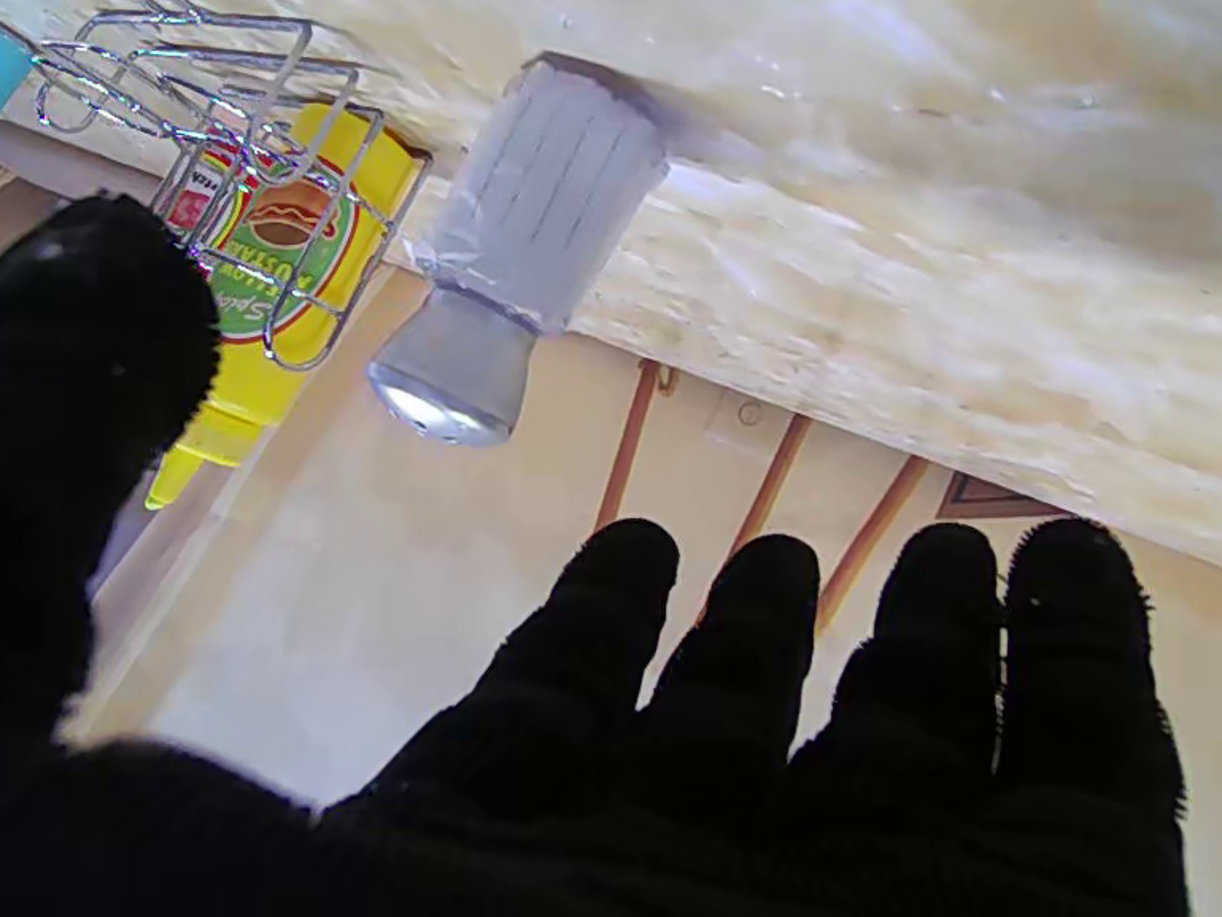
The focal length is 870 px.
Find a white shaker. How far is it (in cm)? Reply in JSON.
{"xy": [542, 204], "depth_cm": 19.7}
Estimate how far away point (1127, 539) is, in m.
0.397
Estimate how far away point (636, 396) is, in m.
0.542
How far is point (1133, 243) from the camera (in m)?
0.171
